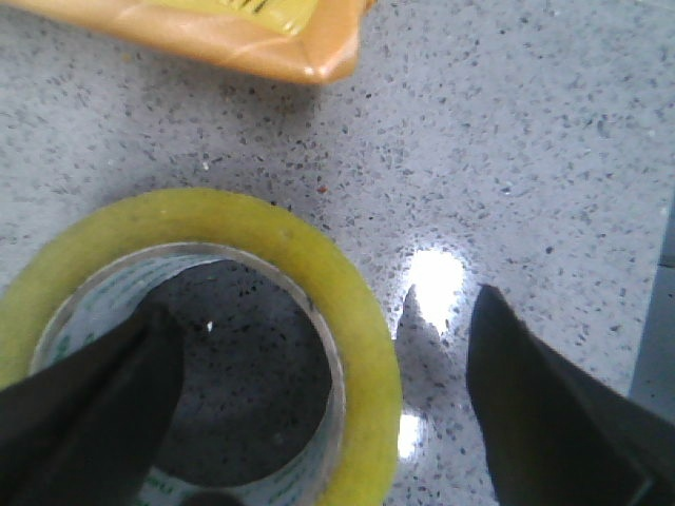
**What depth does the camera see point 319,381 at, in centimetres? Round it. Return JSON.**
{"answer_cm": 18}

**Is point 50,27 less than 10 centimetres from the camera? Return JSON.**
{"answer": false}

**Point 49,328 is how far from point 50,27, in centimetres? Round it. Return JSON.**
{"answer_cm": 12}

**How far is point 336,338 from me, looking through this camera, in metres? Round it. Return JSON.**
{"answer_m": 0.13}

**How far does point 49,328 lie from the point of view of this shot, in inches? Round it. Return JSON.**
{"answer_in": 5}

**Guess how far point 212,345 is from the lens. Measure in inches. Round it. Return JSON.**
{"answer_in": 7}

